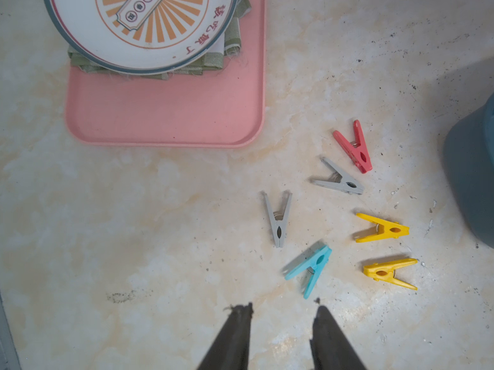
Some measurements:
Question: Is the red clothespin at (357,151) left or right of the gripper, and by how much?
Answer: About 9.1cm right.

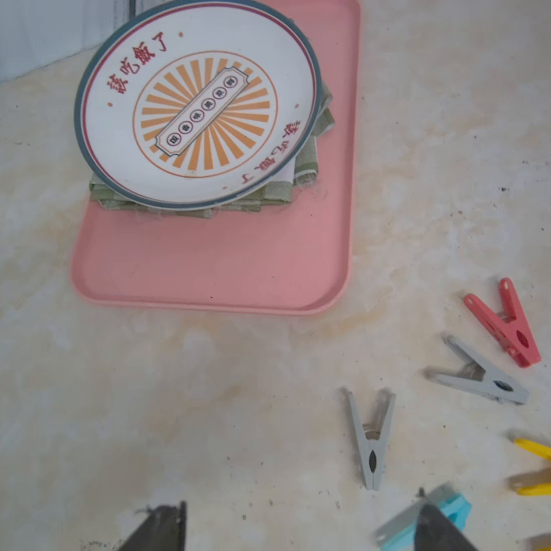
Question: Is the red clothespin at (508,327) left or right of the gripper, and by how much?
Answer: About 14.2cm right.

